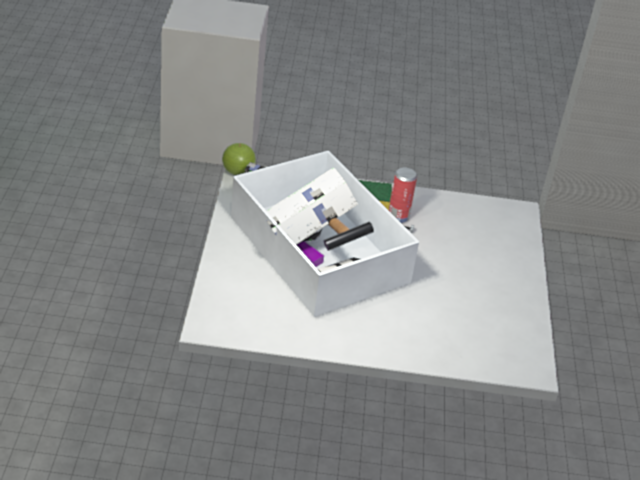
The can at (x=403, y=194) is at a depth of 269 centimeters.
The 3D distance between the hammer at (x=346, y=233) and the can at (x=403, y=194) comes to 28 centimeters.
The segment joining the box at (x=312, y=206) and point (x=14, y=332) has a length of 126 centimeters.
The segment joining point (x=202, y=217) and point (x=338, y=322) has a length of 147 centimeters.
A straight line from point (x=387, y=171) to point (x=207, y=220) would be 73 centimeters long.
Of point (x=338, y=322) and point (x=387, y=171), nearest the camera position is point (x=338, y=322).
